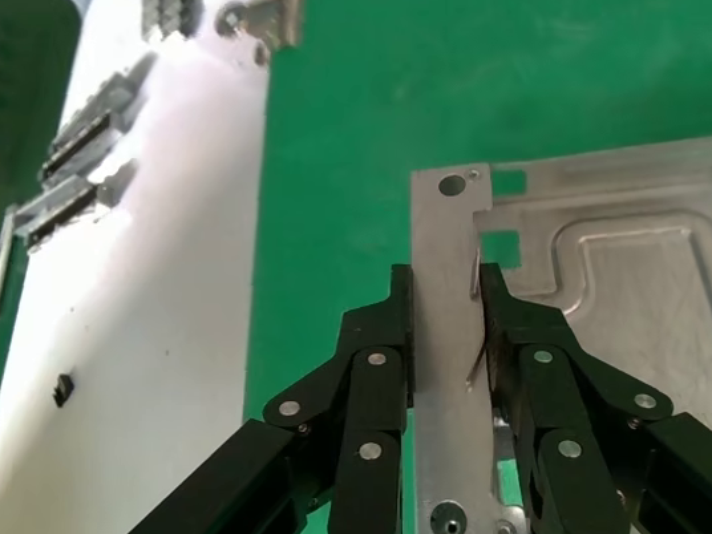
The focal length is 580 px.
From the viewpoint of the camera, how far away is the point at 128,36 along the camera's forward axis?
2.122 feet

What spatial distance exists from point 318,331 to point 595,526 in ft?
0.58

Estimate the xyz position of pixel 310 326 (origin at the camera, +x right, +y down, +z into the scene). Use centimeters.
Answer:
(-1.9, 2.5, 25.1)

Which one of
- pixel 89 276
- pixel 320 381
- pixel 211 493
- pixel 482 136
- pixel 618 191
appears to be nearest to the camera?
pixel 211 493

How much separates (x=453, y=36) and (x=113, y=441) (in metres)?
0.39

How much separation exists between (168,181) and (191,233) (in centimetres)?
7.1

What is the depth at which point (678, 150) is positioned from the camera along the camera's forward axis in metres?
0.18

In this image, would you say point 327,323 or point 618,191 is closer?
point 618,191

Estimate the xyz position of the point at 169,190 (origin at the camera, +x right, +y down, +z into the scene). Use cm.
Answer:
(-16.0, -6.6, 51.7)

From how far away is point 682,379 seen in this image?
162 mm

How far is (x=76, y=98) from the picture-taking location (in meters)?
0.67

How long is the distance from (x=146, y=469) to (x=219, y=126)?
278 millimetres

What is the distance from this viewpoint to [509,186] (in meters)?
0.20

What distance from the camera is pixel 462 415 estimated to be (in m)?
0.14

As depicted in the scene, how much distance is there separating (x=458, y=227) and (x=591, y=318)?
5.5 centimetres

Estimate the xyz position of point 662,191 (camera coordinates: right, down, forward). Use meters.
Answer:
(0.099, -0.024, 0.179)

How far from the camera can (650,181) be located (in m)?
0.18

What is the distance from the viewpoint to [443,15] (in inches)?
10.30

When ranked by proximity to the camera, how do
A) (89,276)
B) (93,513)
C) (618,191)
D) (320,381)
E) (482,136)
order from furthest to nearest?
(89,276) → (93,513) → (482,136) → (618,191) → (320,381)

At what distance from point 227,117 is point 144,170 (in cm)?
10.6

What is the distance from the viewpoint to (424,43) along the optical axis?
26.3 cm

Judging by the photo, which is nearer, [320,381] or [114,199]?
[320,381]

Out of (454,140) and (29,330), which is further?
(29,330)
